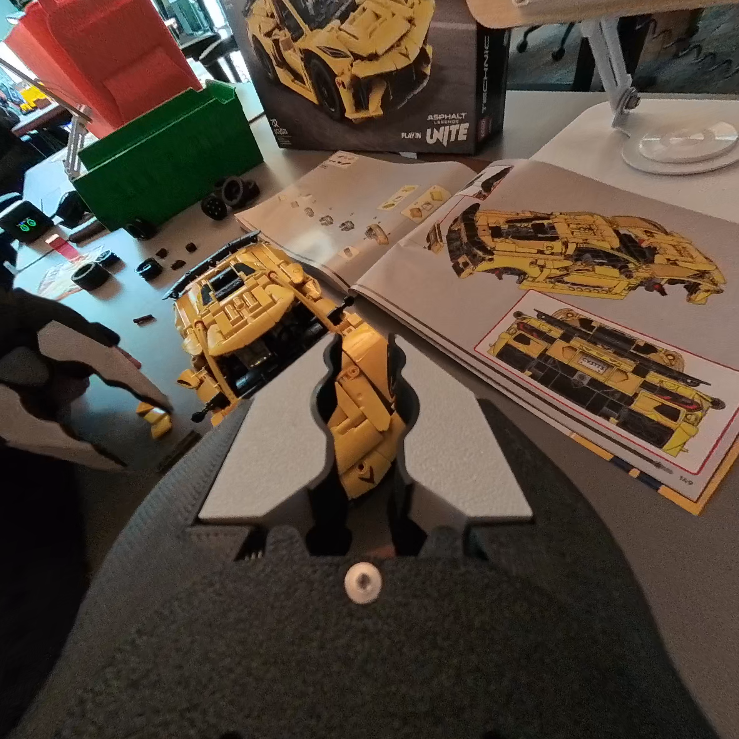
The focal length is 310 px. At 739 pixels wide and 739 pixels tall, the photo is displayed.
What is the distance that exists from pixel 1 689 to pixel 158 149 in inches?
23.63

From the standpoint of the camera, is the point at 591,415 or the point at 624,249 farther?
the point at 624,249

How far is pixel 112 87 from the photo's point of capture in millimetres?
777

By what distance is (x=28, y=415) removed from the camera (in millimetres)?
204

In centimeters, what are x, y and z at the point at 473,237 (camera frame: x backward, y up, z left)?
(-26.7, 11.4, -9.0)

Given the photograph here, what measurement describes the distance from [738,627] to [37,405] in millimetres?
427

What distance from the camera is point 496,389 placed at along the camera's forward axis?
0.20m

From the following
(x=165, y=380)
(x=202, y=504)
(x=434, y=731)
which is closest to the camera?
(x=434, y=731)

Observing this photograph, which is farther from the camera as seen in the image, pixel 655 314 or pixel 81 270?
pixel 81 270

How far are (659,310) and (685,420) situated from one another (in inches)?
2.98

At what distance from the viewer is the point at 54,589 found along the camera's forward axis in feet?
0.66

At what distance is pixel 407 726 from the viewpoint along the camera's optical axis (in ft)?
0.12

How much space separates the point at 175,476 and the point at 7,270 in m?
1.06

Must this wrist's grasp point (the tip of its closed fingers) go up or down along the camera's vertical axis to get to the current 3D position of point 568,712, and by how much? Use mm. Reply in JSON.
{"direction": "down", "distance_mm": 57}

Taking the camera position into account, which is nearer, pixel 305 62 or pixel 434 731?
pixel 434 731

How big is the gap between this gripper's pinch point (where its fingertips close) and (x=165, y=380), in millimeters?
254

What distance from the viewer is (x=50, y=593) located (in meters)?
0.20

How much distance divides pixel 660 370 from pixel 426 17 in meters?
0.37

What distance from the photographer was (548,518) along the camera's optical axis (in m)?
0.06

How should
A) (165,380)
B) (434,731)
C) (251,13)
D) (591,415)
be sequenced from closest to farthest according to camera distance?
(434,731) → (591,415) → (165,380) → (251,13)

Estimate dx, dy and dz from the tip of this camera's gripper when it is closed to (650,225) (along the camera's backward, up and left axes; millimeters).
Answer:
(-75, 90, -207)

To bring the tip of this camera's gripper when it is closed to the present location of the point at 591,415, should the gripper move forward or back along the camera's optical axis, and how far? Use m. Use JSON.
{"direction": "forward", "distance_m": 0.025}

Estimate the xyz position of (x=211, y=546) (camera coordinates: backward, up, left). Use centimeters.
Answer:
(-5.8, -3.3, 3.0)

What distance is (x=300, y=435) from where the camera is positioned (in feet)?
0.27

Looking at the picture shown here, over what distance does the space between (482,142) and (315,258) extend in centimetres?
24.1

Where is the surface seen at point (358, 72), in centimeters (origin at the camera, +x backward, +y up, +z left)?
(-37.2, 35.6, 1.3)

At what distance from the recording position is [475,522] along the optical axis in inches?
2.47
